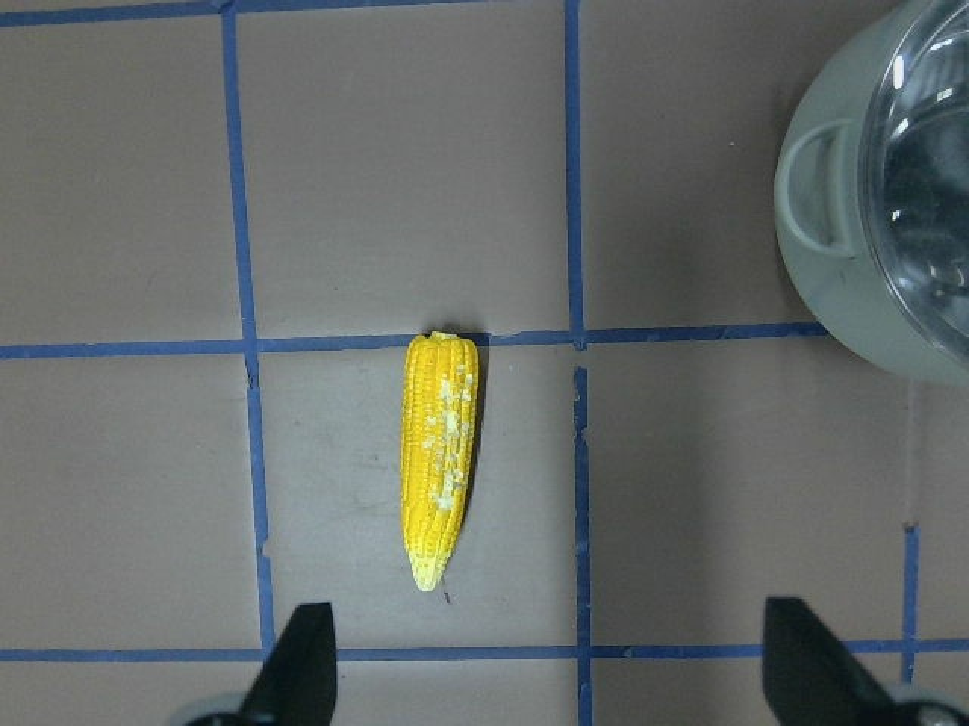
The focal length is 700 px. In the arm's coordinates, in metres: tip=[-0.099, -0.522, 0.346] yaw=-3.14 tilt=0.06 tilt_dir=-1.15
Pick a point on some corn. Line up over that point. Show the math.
Corn: at (442, 362)
Where the gripper would land: (522, 417)
Offset right in the image ~ -0.053 m
Offset up in the image ~ 0.043 m
Image right, in the arm's axes = (cos(yaw), sin(yaw)) = (cos(-3.14), sin(-3.14)) = (-1.000, -0.002)
Image up, in the arm's axes = (-sin(yaw), cos(yaw)) = (0.002, -1.000)
Move = offset right * image right + offset up * image up = -0.053 * (-1.000, -0.002) + 0.043 * (0.002, -1.000) = (0.053, -0.043) m
Target = tip + move = (-0.099, -0.522) + (0.053, -0.043) = (-0.046, -0.565) m
Distance to move = sqrt(0.053**2 + (-0.043)**2) = 0.068 m
Lined up to begin with (within 0.02 m)? 0.068 >= 0.02, so no
